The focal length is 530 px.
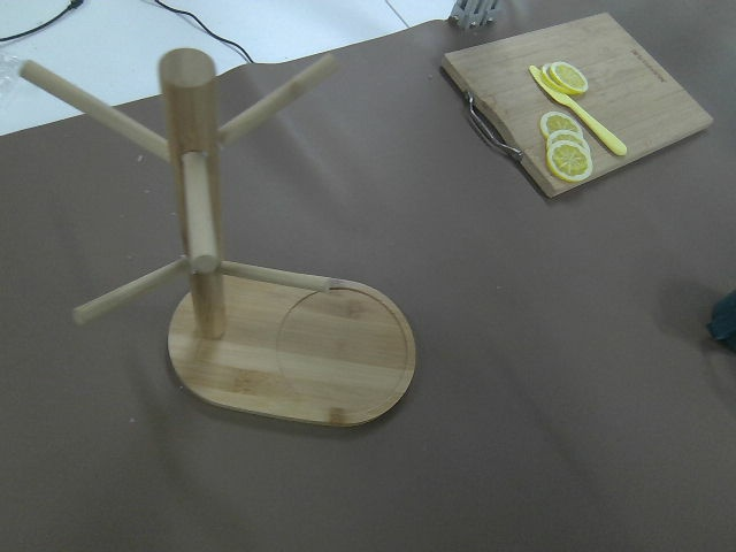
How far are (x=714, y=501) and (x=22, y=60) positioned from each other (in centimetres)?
95.1

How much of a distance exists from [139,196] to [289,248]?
15.5 centimetres

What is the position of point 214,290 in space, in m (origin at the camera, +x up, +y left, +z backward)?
(-0.008, 0.111, -0.386)

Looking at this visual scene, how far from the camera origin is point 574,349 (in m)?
0.545

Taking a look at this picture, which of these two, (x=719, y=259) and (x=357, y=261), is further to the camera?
(x=719, y=259)

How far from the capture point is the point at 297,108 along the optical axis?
24.57 inches

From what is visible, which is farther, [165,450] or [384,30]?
[384,30]

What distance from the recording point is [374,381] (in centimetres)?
47.5

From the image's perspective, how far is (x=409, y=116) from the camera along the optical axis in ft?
2.153

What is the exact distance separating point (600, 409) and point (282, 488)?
31.0 centimetres

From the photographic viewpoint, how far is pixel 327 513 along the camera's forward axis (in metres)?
0.424

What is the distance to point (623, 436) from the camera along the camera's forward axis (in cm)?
50.9

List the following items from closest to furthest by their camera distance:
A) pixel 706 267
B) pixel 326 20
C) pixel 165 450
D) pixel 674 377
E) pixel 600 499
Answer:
pixel 165 450, pixel 600 499, pixel 674 377, pixel 706 267, pixel 326 20

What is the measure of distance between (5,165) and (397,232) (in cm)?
38.9

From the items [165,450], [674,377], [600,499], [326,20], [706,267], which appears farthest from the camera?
[326,20]

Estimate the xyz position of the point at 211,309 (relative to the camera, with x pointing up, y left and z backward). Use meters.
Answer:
(-0.024, 0.121, -0.412)

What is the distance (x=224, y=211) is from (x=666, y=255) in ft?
1.663

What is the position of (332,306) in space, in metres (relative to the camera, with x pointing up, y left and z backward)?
(-0.026, 0.033, -0.502)

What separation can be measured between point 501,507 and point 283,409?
0.666 feet

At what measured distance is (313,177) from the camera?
58.1 cm

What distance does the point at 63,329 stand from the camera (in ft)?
1.478

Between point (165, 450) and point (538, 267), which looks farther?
point (538, 267)

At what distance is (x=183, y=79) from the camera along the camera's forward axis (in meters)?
0.226
